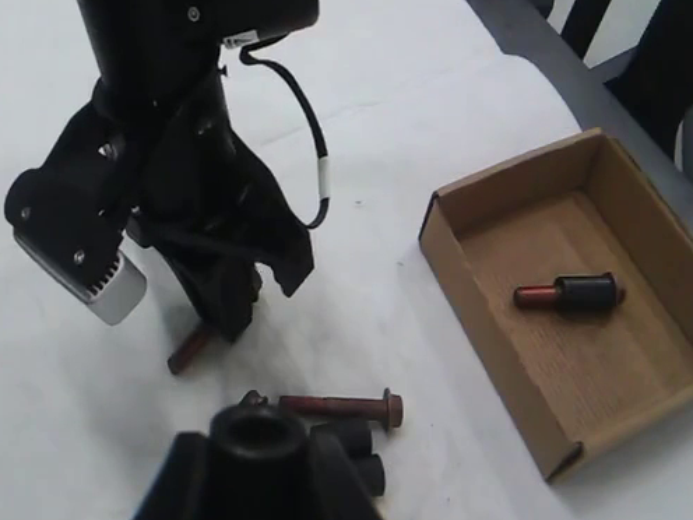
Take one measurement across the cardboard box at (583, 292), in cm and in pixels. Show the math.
True size ≈ 16.1 cm
Edges: (513, 160), (653, 421)
Apparent size = √((653 - 513)² + (421 - 160)²) = 296 px
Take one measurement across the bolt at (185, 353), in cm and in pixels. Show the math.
True size ≈ 3.4 cm
Edges: (171, 371), (209, 326)
Apparent size = √((209 - 171)² + (371 - 326)²) = 59 px
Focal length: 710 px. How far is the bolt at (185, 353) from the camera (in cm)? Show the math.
Distance = focal length · true size / apparent size = 710 · 3.4 / 59 = 40.9 cm
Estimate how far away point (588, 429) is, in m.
0.38
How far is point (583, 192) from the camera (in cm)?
45.8
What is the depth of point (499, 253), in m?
0.43
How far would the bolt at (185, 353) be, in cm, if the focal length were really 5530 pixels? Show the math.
Distance = focal length · true size / apparent size = 5530 · 3.4 / 59 = 318.7 cm
